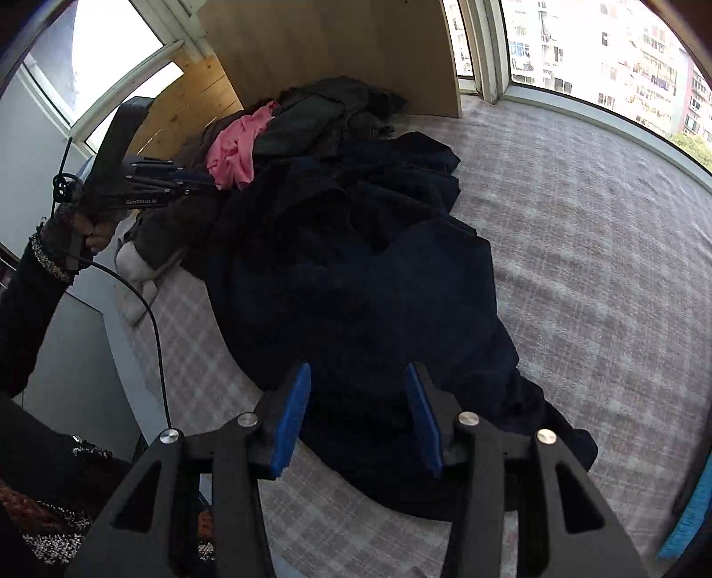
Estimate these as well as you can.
Q: I'd like the distance from the camera to the point at x=273, y=380. Use inches. Digits only.
A: 9.0
Q: What's the depth of the point at x=353, y=157 in this frame in inches? Digits only.
A: 12.5
Q: Estimate the distance from the camera to the point at x=526, y=157. Use inches. Digits only.
A: 10.9
